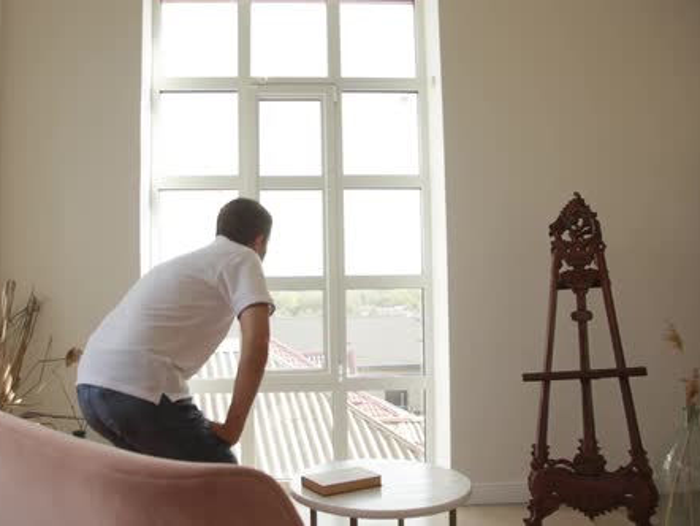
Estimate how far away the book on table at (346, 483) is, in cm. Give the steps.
Edges: (302, 487), (378, 473)
Real span ≈ 25.1 cm
Span in pixels = √((378 - 302)² + (487 - 473)²) = 77 px
Focal length ≈ 570 px
Depth = focal length · real span / span in pixels = 570 · 25.1 / 77 = 185.8 cm
